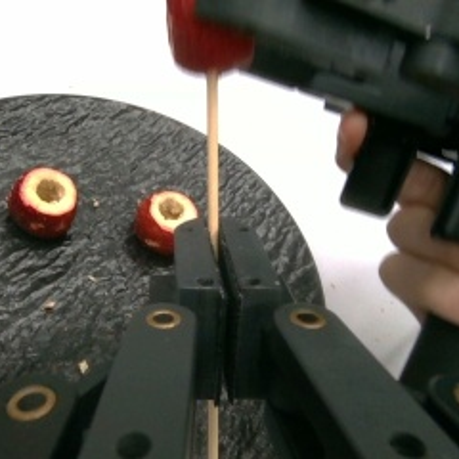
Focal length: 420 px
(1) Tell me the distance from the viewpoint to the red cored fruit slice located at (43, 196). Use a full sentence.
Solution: In camera coordinates, the red cored fruit slice located at (43, 196) has a depth of 7.4 in.
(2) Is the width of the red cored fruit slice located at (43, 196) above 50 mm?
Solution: nope
